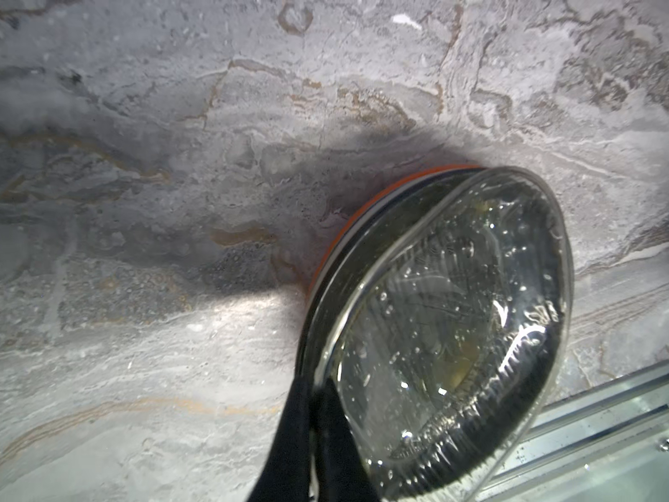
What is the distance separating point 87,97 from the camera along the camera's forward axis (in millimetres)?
101

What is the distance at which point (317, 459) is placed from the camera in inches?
2.88

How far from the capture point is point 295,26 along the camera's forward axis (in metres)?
0.114

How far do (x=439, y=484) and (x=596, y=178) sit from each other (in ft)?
0.600

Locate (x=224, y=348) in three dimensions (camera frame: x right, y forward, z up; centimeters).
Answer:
(-5.8, 14.4, -4.7)

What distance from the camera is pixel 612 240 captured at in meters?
0.194

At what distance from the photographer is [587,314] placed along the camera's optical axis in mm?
206

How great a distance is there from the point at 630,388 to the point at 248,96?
0.334 metres

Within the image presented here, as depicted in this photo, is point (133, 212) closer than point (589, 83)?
Yes

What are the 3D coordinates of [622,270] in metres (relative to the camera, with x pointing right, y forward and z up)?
(0.193, 0.203, -0.012)

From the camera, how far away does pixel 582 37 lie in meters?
0.150

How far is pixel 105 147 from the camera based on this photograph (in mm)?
108

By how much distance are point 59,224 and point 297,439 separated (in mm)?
127

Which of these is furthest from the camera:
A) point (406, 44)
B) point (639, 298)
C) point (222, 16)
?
point (639, 298)

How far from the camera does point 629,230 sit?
195mm

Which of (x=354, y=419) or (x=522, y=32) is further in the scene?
(x=522, y=32)

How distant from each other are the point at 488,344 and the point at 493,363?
0.011 m

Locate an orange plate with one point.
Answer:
(355, 218)
